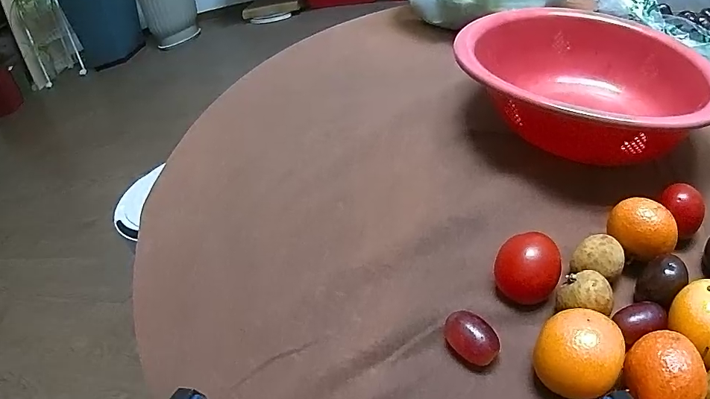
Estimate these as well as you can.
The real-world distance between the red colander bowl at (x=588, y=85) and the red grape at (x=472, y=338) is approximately 26.6 cm.
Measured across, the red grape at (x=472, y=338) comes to 2.8 cm.
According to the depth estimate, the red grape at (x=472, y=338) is 18.8 cm from the camera.
